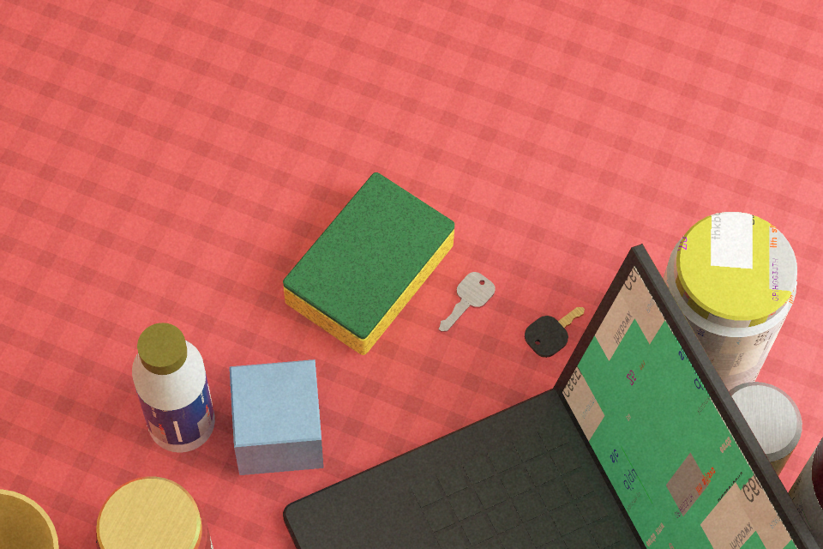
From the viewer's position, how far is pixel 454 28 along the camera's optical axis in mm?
1405

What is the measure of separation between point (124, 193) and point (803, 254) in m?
0.493

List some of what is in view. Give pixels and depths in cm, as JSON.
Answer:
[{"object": "key", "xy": [469, 297], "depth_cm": 130.4}, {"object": "block", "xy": [276, 417], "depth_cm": 120.4}]

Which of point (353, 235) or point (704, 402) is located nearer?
point (704, 402)

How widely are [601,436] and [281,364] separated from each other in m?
0.217

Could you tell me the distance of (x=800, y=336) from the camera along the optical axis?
1298 millimetres

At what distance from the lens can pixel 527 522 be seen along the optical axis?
122.3 cm

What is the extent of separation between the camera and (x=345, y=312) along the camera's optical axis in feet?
4.140

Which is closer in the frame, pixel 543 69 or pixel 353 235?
pixel 353 235

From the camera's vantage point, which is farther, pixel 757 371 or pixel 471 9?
pixel 471 9

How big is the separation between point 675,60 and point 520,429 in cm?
32.9

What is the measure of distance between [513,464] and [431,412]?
0.230 ft

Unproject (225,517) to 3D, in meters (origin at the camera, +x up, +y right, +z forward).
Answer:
(-0.163, -0.124, 1.233)

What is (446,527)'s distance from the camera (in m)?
1.220

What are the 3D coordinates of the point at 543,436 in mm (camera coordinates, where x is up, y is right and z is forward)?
(-110, 90, 1248)

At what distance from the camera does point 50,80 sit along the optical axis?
1.378 meters

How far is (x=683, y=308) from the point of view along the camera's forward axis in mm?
1158

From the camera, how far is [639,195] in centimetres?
134.5
